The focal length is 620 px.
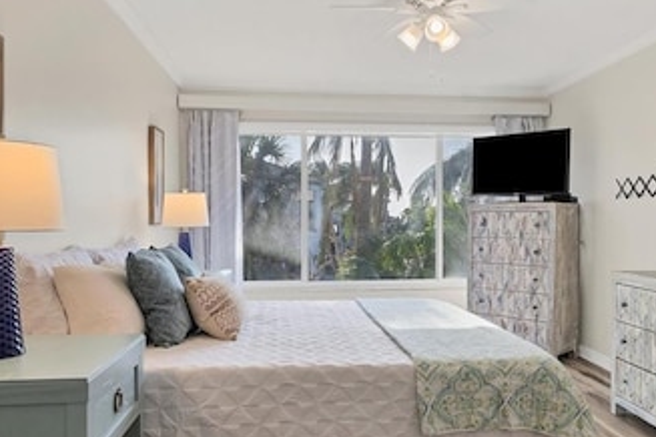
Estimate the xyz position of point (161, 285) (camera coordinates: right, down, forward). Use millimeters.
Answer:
(-707, 291, 2695)

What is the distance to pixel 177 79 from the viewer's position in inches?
226

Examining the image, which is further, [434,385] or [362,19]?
[362,19]

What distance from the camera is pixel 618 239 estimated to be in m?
4.76

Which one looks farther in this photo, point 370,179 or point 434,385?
point 370,179

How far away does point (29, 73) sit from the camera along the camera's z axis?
2515 mm

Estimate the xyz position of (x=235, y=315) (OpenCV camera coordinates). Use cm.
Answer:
(-42, 45, 285)

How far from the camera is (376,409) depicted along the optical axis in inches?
92.0

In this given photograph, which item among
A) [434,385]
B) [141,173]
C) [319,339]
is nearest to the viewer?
[434,385]

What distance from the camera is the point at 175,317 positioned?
106 inches

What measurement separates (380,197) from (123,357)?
186 inches

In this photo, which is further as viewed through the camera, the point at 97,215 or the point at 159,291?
the point at 97,215

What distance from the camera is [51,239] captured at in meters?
2.74

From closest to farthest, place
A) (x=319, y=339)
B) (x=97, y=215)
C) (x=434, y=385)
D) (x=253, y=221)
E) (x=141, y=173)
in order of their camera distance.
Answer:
1. (x=434, y=385)
2. (x=319, y=339)
3. (x=97, y=215)
4. (x=141, y=173)
5. (x=253, y=221)

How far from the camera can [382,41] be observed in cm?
437

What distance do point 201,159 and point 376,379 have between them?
4.06 metres

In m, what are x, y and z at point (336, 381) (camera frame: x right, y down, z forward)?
(0.03, 0.62, 2.34)

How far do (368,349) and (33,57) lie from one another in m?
1.80

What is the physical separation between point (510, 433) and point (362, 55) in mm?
3214

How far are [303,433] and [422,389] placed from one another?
476 millimetres

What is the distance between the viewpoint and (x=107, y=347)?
192 cm

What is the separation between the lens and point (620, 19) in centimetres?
390

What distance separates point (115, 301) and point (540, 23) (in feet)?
10.2
